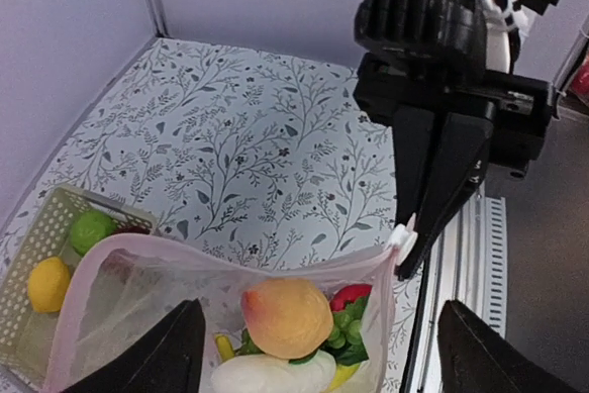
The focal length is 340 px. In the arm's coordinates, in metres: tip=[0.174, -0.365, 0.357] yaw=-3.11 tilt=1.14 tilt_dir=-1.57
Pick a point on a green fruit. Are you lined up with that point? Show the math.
Green fruit: at (93, 226)
Spot straight below the gripper: (308, 365)
Offset right in the image ≈ -0.300 m
Offset up in the image ≈ 0.152 m
Image right, in the arm's axes = (cos(yaw), sin(yaw)) = (cos(-3.11), sin(-3.11)) = (-1.000, -0.032)
Image up, in the arm's axes = (-sin(yaw), cos(yaw)) = (0.032, -1.000)
Move = offset right · image right + offset up · image up = -0.300 · (-1.000, -0.032) + 0.152 · (0.032, -1.000) = (0.305, -0.142) m
Goal = tip + move = (0.174, -0.365) + (0.305, -0.142) = (0.479, -0.507) m
Length of the move = √(0.305² + (-0.142)²) = 0.336 m
Lined up (within 0.02 m)? 0.336 ≥ 0.02, so no
